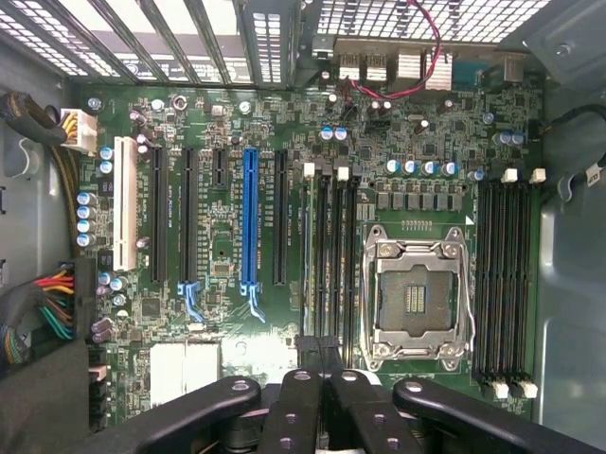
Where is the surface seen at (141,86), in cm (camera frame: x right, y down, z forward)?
(-10.9, -9.8, 25.0)

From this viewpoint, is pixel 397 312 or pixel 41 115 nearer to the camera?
pixel 41 115

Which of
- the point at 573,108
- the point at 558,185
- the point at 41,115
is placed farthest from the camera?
the point at 558,185

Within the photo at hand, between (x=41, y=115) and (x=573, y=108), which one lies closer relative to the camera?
(x=41, y=115)

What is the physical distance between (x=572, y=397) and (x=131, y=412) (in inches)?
11.63

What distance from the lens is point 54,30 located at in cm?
17.9

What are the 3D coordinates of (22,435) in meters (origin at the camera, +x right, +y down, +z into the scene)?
(-0.132, 0.096, 0.174)

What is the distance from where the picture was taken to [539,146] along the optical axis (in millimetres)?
267

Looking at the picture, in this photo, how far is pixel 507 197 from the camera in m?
0.261

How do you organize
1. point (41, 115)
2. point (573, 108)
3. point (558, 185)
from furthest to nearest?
point (558, 185) → point (573, 108) → point (41, 115)

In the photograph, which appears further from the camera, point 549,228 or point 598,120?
point 549,228

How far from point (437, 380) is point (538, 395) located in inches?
2.94

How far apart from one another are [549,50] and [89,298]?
1.025 feet

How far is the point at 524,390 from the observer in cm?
25.4

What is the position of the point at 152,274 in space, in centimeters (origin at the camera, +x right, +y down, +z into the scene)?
(-9.9, 2.9, 24.7)

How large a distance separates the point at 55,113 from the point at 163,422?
0.748 feet

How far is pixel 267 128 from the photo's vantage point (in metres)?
0.256

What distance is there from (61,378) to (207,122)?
177 mm

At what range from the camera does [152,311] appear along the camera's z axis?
25.5cm

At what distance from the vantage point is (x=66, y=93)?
24.1cm

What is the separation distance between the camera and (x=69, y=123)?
22.1 cm

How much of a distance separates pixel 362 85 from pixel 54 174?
0.688 feet

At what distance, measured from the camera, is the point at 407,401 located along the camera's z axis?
0.327ft
